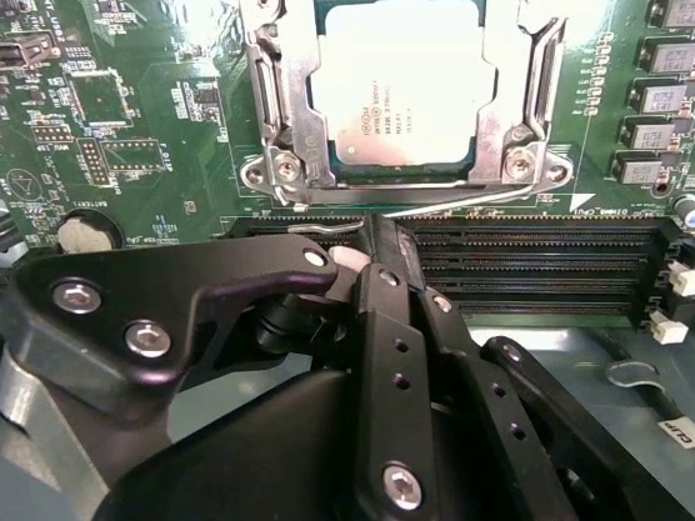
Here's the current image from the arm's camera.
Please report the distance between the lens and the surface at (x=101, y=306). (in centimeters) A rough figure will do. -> 7
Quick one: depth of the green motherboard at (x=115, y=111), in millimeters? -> 157
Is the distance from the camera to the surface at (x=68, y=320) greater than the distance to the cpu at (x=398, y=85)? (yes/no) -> no
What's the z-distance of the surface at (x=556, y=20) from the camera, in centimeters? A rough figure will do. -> 13
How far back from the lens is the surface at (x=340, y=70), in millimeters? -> 135
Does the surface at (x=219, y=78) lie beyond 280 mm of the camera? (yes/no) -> no
